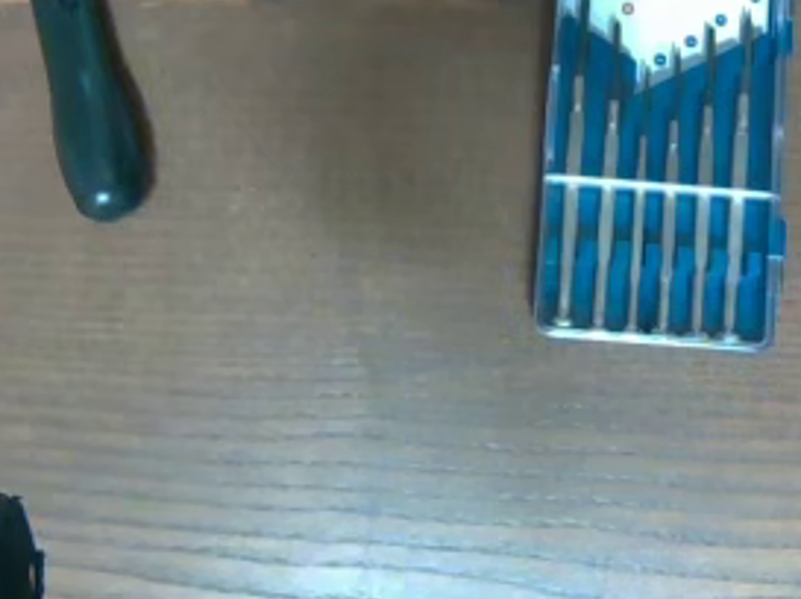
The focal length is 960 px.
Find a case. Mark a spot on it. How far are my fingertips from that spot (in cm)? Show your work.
Where the fingertips would meet: at (497, 555), depth ≈ 9.5 cm
Case: at (667, 127), depth ≈ 28.9 cm
Ahead = object depth − fingertip depth = 28.9 − 9.5 = 19.4 cm
Right of the fingertips ≈ 4.9 cm
Down from the fingertips ≈ -6.1 cm
Total distance = √(ahead² + right² + down²) = √(19.4² + 4.9² + (-6.1)²) = 20.9 cm
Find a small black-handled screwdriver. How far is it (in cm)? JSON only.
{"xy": [74, 16], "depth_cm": 27.8}
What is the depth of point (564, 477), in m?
0.284
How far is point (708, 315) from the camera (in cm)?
28.1
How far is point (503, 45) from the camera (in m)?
0.298
